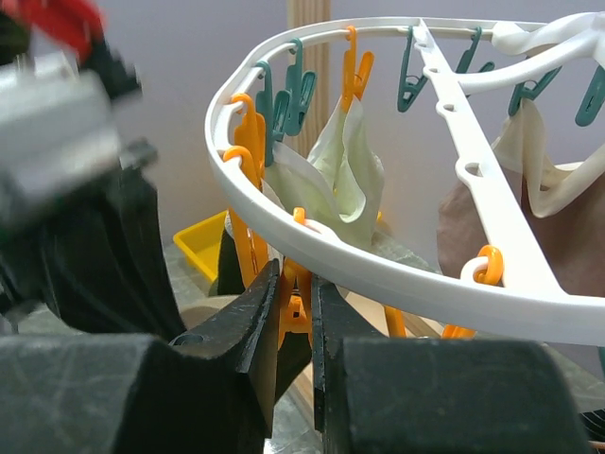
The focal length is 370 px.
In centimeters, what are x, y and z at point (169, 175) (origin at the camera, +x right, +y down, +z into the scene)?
(-29.1, -10.3, 76.8)

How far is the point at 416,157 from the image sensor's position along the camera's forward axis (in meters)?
0.699

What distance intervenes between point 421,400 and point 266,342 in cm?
6.6

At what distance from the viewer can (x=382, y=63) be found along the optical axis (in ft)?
2.215

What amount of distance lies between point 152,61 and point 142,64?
0.064 ft

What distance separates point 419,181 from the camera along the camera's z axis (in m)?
0.716

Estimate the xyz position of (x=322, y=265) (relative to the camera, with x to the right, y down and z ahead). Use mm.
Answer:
(4, 13, 117)

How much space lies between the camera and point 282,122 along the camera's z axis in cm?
29.5

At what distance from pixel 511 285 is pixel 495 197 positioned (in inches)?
1.71

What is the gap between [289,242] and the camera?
0.123 metres

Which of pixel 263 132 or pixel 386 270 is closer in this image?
pixel 386 270

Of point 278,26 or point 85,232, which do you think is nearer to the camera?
point 85,232

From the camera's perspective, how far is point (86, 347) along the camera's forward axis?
1.31 inches

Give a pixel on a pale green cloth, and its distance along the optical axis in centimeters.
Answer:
(345,180), 36.3 centimeters

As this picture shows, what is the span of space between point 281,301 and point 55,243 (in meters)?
0.093

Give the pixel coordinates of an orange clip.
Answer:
[304,301]

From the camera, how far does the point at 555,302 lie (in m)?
0.097

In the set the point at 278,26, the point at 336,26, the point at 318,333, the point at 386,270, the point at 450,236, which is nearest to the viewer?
the point at 318,333

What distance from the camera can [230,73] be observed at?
742 mm
